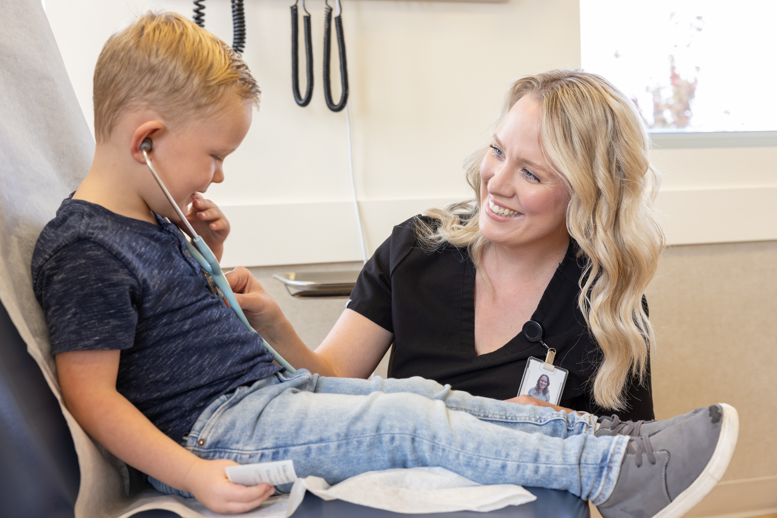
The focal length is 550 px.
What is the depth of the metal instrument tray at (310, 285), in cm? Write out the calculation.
Edge pixels: (273, 276), (359, 274)
Physical size: about 22.4 cm
Apparent size = sqrt((359 - 273)^2 + (276 - 274)^2) = 86 px
Depth = focal length * physical size / apparent size = 550 * 22.4 / 86 = 143.3 cm
